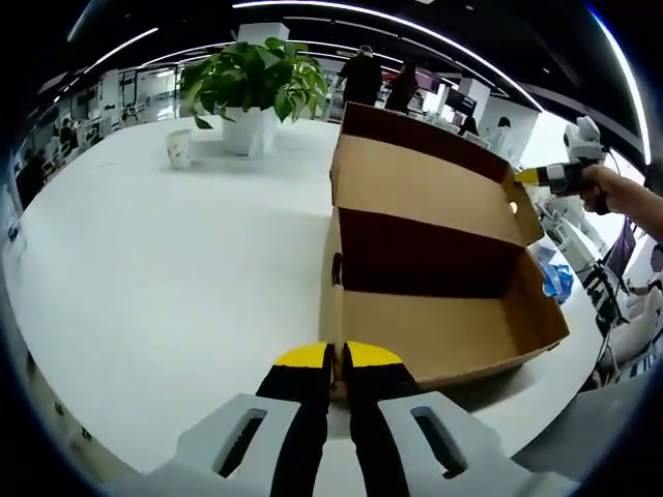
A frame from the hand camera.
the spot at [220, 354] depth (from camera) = 16.2 centimetres
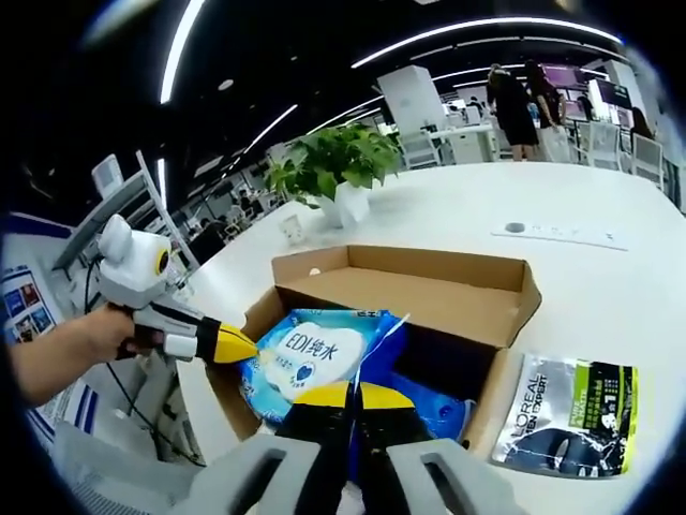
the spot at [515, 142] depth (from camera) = 166.7 centimetres
